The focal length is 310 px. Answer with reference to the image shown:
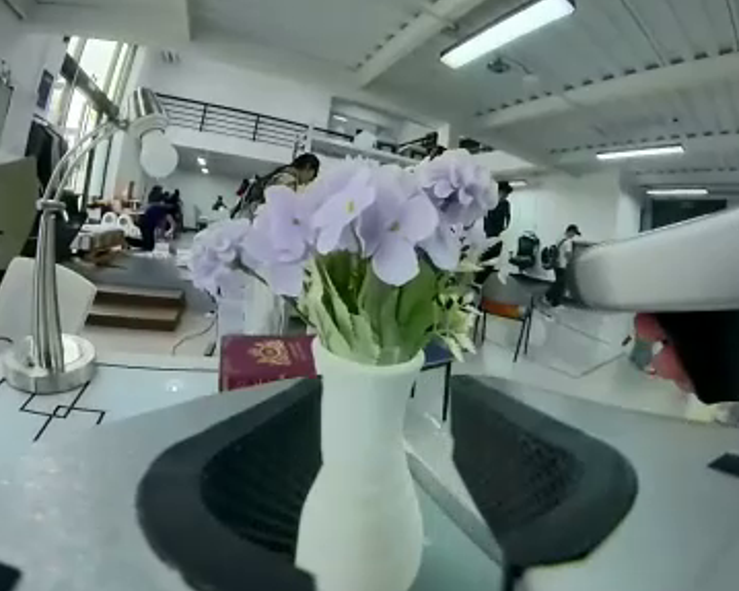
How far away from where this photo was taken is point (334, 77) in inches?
112.99

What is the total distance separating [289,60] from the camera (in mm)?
2636

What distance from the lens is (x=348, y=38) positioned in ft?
7.579

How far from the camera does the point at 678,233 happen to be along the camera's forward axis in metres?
0.067

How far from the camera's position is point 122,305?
228.8 centimetres

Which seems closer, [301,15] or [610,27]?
[610,27]

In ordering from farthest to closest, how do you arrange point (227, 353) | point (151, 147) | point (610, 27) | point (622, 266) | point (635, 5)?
1. point (610, 27)
2. point (635, 5)
3. point (227, 353)
4. point (151, 147)
5. point (622, 266)

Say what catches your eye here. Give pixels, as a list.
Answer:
- potted flower (363,509)

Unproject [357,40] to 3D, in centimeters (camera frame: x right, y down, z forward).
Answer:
(-16.0, -241.4, 234.1)

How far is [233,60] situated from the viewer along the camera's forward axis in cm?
241.9

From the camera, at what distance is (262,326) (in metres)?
2.184

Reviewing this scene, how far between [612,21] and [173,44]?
3.897m

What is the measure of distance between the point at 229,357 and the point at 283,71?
3.318 metres

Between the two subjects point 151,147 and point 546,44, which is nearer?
point 151,147

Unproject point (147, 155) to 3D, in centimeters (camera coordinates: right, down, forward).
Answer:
(-30.2, -17.2, 34.1)

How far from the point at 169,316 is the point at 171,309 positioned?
0.121 metres

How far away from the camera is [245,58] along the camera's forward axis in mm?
2459

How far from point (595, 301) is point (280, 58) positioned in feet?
11.945
